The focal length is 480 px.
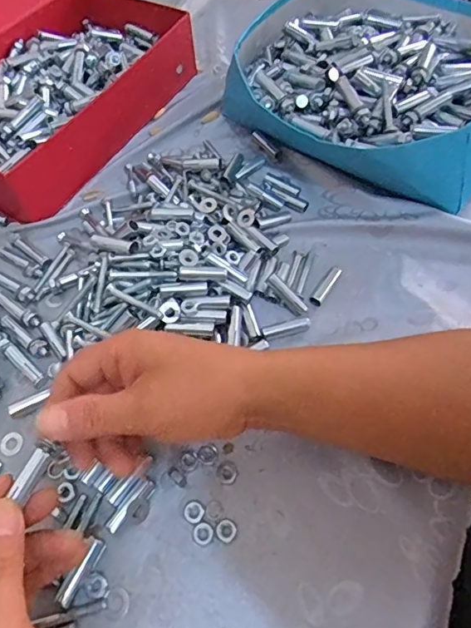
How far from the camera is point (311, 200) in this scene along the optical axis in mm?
479

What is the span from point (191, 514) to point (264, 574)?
5.7 centimetres

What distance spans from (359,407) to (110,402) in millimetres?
149

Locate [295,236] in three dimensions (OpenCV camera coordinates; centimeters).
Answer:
(5.6, -7.4, 45.2)

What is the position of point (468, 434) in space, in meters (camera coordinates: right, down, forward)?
(0.140, 0.071, 0.307)

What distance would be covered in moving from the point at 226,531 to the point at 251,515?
0.063 ft

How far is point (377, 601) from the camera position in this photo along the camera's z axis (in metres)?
0.32

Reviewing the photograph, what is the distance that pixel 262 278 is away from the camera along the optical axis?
42.9cm

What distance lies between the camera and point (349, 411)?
0.31m

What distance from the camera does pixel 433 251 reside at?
0.44 m

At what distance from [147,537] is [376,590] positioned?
0.479 feet

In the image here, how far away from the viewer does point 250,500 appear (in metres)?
0.34

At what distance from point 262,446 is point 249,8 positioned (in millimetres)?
625

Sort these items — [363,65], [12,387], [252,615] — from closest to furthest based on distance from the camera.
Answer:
1. [252,615]
2. [12,387]
3. [363,65]

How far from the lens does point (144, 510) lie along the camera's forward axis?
1.109 feet

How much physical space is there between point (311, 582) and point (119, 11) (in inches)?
24.51

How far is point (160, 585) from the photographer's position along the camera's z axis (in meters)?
0.32

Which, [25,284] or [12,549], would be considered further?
[25,284]

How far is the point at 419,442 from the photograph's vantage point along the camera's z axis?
31.1 centimetres

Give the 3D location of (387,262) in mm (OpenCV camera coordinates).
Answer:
(137, -48, 440)

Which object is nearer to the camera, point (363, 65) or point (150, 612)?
point (150, 612)

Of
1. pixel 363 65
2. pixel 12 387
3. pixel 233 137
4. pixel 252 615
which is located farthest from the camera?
pixel 233 137
